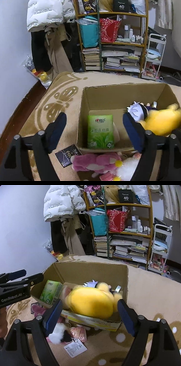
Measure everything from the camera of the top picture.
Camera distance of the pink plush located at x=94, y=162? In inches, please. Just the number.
6.1
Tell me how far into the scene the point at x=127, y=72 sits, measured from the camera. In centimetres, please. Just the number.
104.1
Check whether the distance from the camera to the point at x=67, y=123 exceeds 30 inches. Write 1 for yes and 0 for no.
0
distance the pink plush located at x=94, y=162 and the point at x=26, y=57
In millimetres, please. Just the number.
1152
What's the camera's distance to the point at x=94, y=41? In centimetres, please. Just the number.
83.3
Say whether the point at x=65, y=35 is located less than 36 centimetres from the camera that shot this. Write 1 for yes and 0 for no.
0
